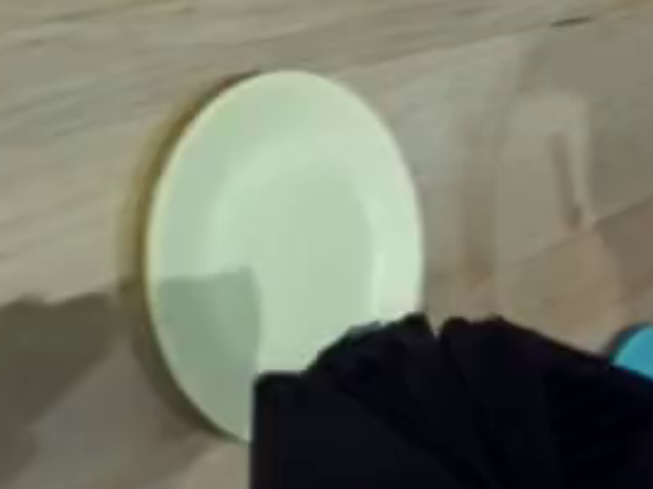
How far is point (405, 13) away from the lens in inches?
12.64

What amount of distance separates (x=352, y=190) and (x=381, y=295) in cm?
3.8

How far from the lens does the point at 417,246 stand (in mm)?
316

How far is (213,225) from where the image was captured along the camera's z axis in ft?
0.839

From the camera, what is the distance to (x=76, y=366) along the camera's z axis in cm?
22.5

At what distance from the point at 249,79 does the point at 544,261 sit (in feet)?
0.590

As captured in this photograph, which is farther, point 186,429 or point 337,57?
point 337,57

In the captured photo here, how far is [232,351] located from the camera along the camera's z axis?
0.856 ft

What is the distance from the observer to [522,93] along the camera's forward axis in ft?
1.229

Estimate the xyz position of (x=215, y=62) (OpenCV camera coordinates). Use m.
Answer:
(-0.033, -0.053, 0.259)

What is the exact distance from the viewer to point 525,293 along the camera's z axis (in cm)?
38.0

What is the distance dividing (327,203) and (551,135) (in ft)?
0.467

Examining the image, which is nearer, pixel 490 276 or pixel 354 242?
pixel 354 242

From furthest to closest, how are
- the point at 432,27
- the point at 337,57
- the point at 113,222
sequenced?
the point at 432,27, the point at 337,57, the point at 113,222

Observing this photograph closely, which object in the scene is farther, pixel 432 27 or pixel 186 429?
pixel 432 27

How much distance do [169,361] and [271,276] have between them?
0.047 m

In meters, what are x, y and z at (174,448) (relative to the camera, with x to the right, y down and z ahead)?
(-0.043, 0.058, 0.248)

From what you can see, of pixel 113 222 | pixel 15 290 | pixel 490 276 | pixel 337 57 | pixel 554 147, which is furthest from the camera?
pixel 554 147

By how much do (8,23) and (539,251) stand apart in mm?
249

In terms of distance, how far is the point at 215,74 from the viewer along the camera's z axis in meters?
0.259

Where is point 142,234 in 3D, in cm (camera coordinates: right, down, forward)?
(-5.1, -0.3, 24.1)

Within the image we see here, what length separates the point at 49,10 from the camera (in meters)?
0.220

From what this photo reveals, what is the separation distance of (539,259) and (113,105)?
21.7cm
